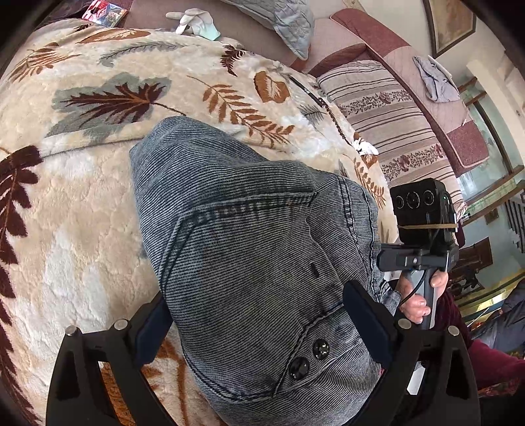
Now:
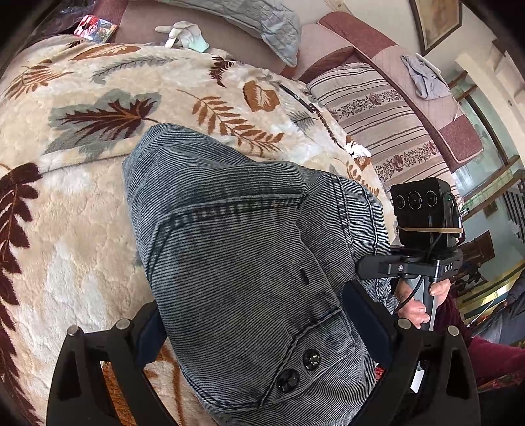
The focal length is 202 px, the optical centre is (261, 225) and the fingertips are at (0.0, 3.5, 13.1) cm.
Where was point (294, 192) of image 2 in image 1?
[306, 191]
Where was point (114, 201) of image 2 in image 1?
[118, 187]
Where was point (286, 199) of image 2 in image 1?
[299, 197]
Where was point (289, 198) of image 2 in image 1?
[302, 197]
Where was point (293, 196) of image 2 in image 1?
[305, 195]
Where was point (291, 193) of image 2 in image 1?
[304, 192]
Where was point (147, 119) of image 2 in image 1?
[156, 104]
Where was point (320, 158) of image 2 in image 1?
[329, 153]
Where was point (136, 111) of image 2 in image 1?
[145, 95]
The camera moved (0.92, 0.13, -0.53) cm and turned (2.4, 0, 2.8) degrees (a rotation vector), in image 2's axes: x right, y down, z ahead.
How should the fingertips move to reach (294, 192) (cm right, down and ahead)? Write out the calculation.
Match in image 1: (306, 191)
Lens distortion: too large to triangulate
Depth by eye: about 12.2 cm
Right of the camera = (x - centre x) * depth / focal length = (294 - 261) * 12.2 / 202 = 2.0 cm
Down from the camera = (y - centre y) * depth / focal length = (192 - 225) * 12.2 / 202 = -2.0 cm
Offset = (right, down, depth) - fingertips = (2.0, -2.0, 12.2) - (0.0, 3.5, 13.1) = (2.0, -5.5, -0.9) cm
If I closed now, would that point be between the fingertips? no
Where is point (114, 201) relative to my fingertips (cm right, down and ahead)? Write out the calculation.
Match in image 1: (118, 187)
Lens distortion: too large to triangulate
Depth by eye: about 12.1 cm
Right of the camera: about -11.1 cm
Down from the camera: about -1.8 cm
Offset = (right, down, depth) - fingertips = (-11.1, -1.8, 12.1) - (0.0, 3.5, 13.1) = (-11.1, -5.3, -1.0) cm
If I closed now, would that point be between the fingertips? no
